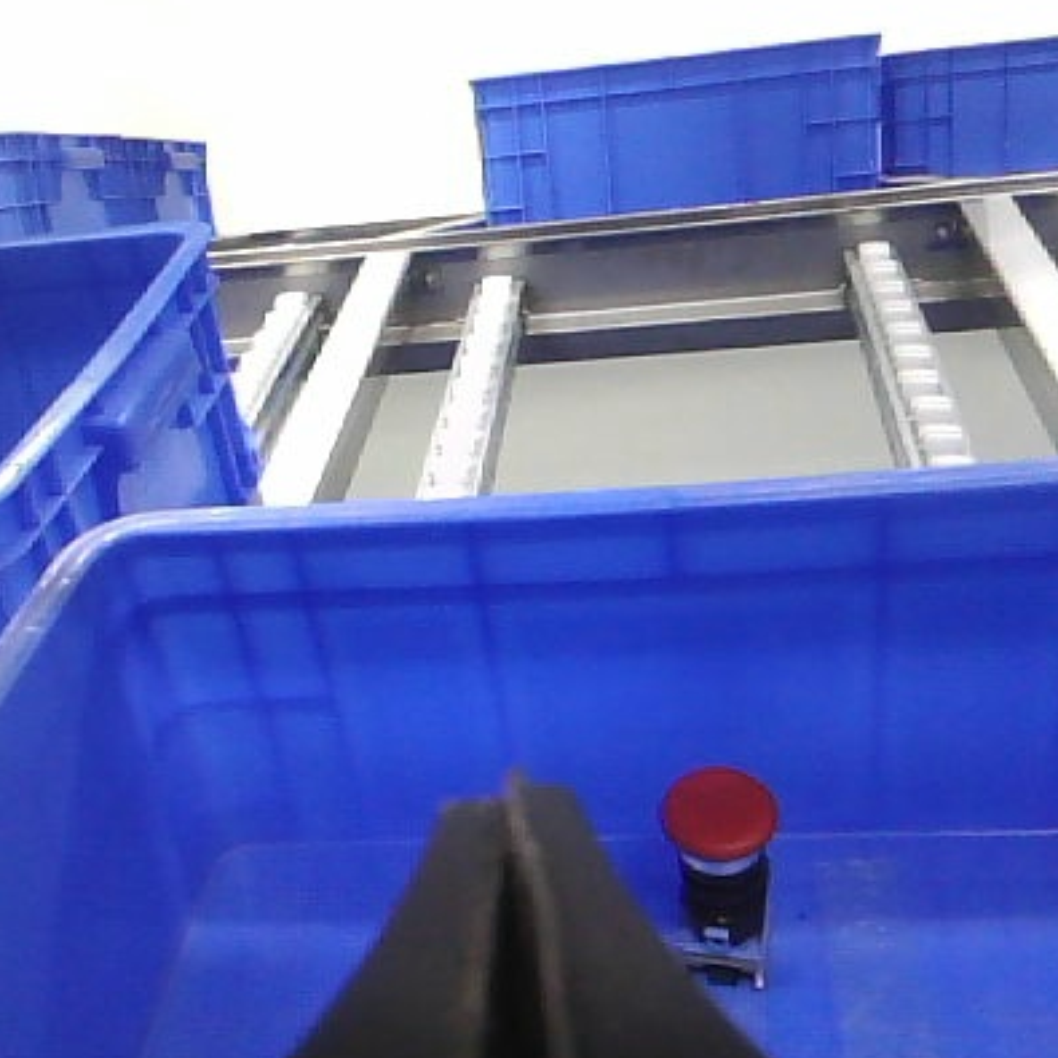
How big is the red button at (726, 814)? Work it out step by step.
Actual size ≈ 3.8 cm
Opposite edges: (662, 814), (778, 814)
Apparent size = 778 − 662 = 116 px
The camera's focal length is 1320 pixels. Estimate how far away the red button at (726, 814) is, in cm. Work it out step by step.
Depth = focal length × actual size ÷ apparent size = 1320 × 3.8 ÷ 116 = 43.2 cm
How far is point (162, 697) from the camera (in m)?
0.505
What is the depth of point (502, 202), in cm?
147.3
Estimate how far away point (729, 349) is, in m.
1.079
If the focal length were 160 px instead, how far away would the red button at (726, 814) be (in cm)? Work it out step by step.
Depth = focal length × actual size ÷ apparent size = 160 × 3.8 ÷ 116 = 5.2 cm
